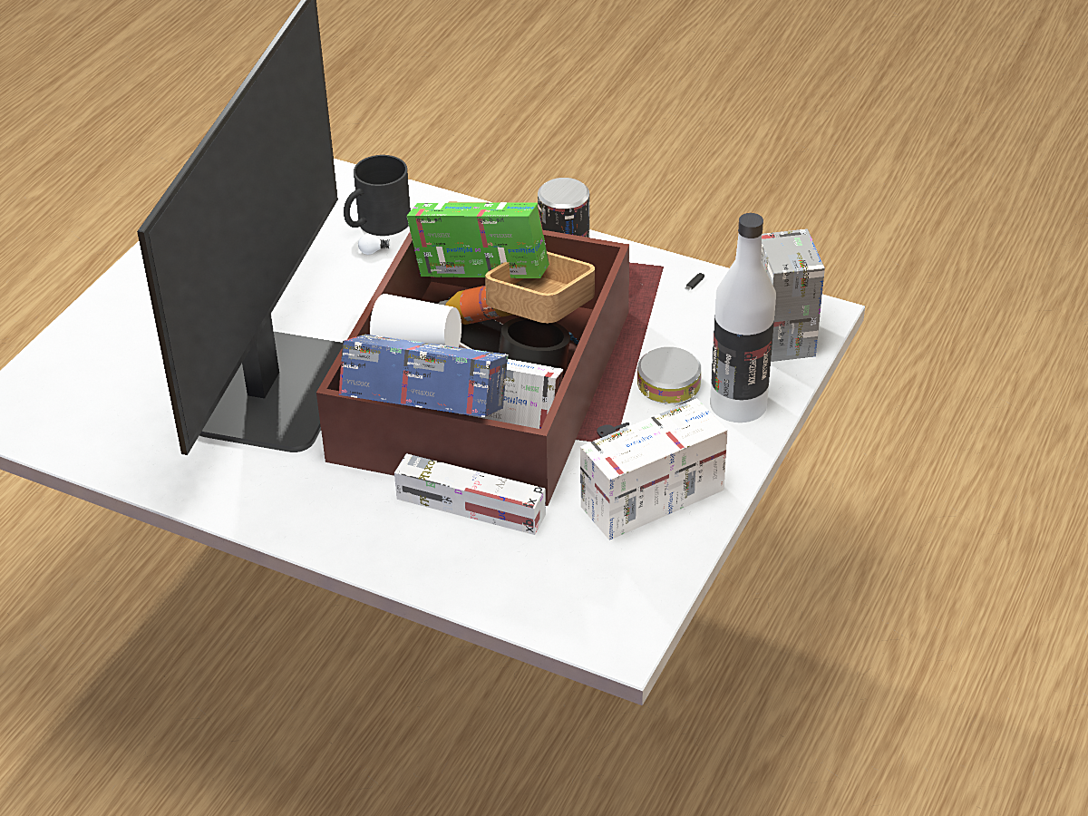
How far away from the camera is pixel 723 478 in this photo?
7.815 feet

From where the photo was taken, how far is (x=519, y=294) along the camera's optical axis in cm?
247.8

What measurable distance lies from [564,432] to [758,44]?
7.302ft

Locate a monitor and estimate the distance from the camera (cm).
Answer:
[247,254], 235.5 cm

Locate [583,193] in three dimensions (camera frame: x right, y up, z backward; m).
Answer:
(0.056, 0.305, -2.693)

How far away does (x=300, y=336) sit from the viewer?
262.3cm

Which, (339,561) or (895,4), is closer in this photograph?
(339,561)

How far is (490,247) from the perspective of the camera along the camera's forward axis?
8.336 ft

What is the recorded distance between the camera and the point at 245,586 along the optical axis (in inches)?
123.92

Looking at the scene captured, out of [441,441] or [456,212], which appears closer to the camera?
[441,441]

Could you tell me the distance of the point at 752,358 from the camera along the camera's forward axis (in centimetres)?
241.9

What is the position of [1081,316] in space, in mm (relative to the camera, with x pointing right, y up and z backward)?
(1030, 175, -3633)

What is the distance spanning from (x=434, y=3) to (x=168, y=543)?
1835 mm

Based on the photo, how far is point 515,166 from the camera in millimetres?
4041

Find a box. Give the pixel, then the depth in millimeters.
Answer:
(478, 238), 2540 millimeters

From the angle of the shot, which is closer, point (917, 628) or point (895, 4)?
point (917, 628)

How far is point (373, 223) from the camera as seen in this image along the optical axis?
2798 mm

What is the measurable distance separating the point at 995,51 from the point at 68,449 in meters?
2.651

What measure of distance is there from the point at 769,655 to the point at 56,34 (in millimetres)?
2458
